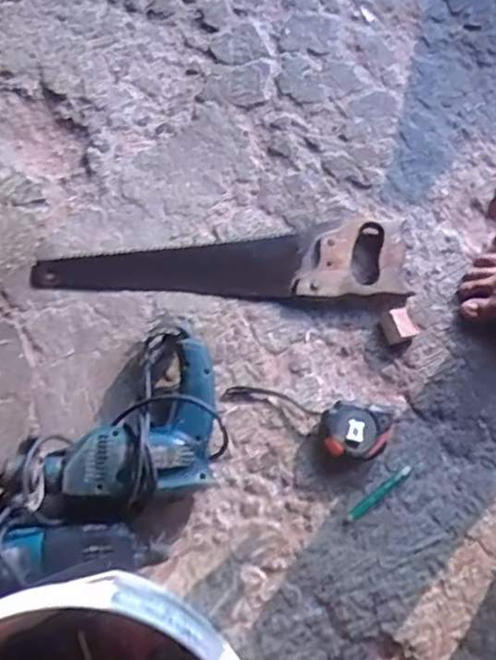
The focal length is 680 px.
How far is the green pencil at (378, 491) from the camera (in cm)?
85.3
